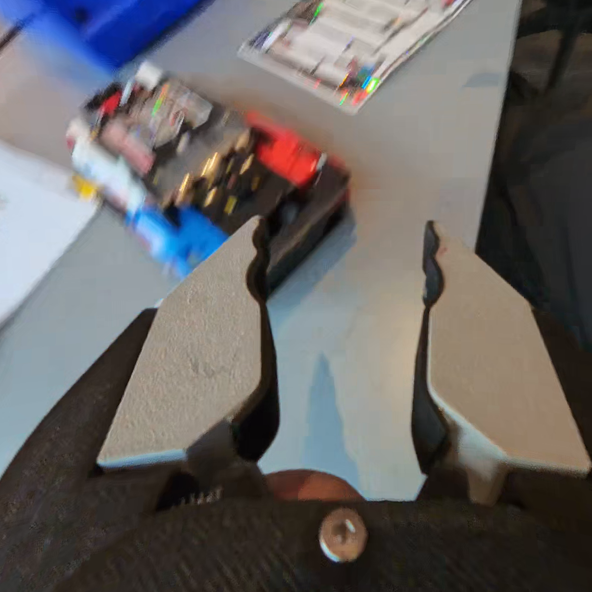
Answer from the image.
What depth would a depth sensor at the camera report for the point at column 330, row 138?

30.9 cm

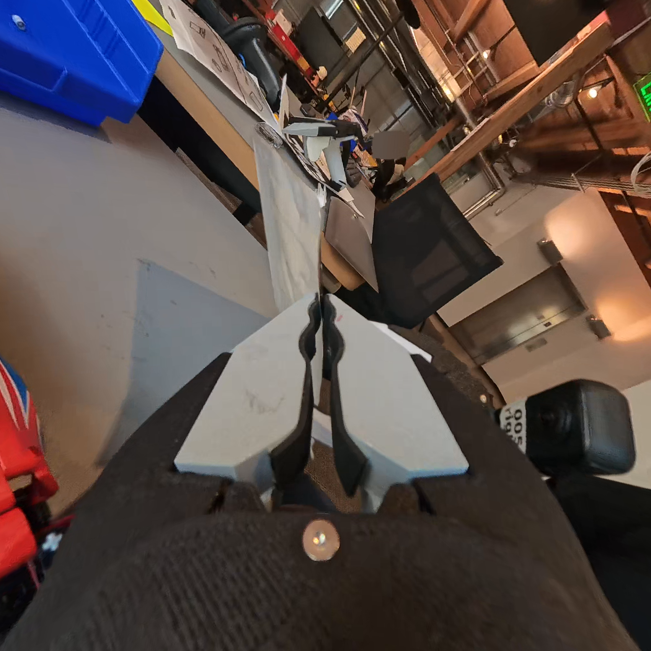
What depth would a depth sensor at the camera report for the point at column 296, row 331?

10.4 cm

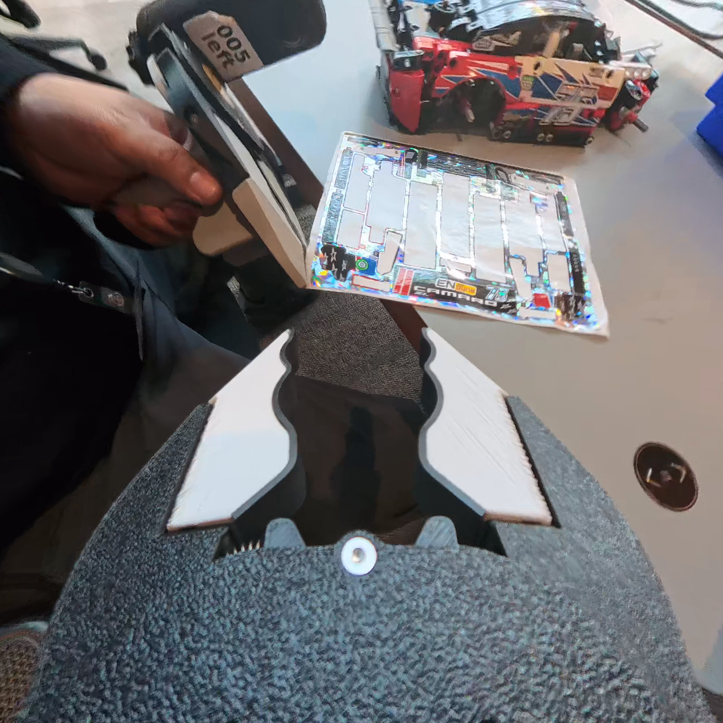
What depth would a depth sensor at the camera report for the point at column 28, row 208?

19.3 cm

